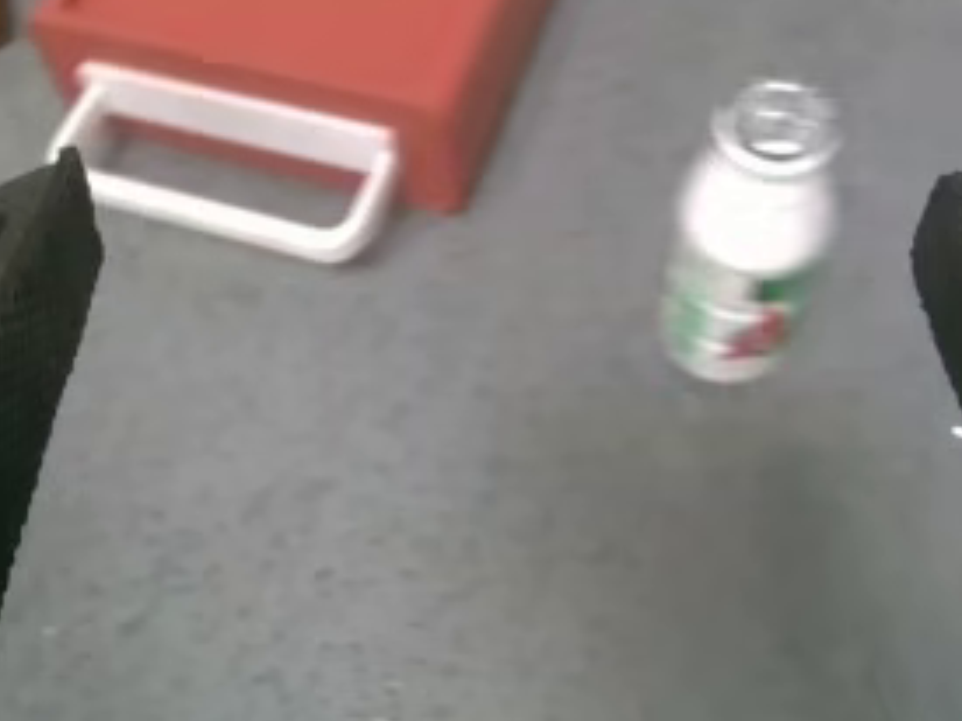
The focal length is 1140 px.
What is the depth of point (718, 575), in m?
0.41
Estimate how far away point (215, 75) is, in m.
0.47
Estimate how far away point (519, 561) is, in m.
0.42
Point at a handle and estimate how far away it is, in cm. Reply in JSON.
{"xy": [120, 92], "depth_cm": 50.5}
